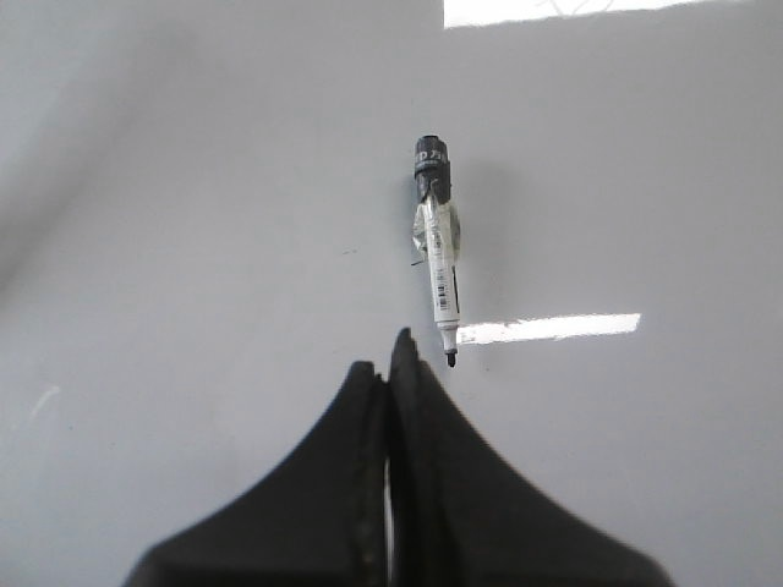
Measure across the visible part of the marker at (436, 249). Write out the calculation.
Physical size ≈ 11.0 cm
Edge pixels: (436, 136), (436, 323)
Apparent size = 323 - 136 = 187 px
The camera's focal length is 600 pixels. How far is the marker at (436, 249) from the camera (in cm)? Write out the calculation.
Distance from the camera = focal length * physical size / apparent size = 600 * 11.0 / 187 = 35.3 cm
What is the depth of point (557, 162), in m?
0.38
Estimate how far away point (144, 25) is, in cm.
41.0
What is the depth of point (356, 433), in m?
0.09
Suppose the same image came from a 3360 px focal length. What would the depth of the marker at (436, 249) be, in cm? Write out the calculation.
Distance from the camera = focal length * physical size / apparent size = 3360 * 11.0 / 187 = 197.6 cm
